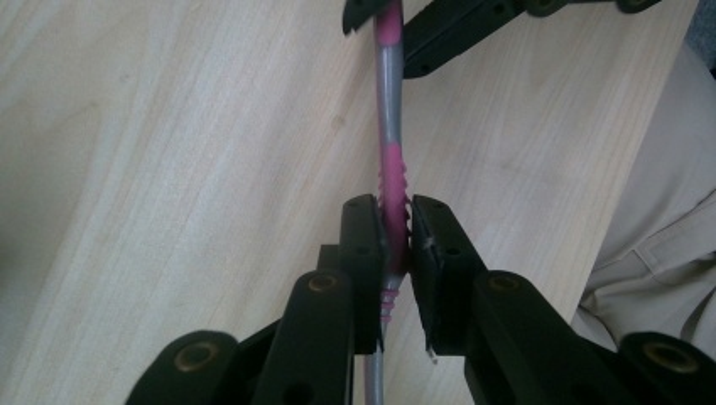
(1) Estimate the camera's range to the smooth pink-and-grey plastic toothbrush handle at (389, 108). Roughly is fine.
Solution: 4 inches
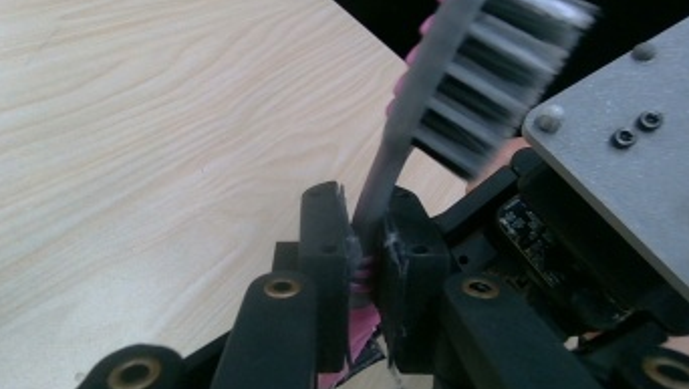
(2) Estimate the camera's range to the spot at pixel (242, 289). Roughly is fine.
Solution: 9 inches
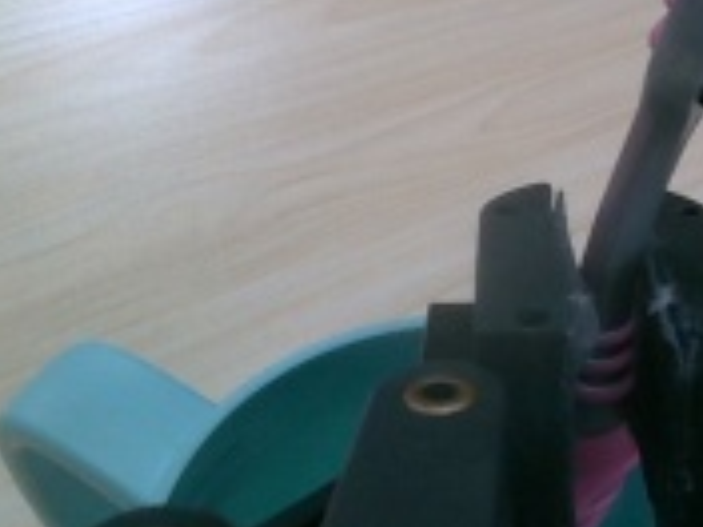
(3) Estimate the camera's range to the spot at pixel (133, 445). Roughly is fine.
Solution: 5 inches
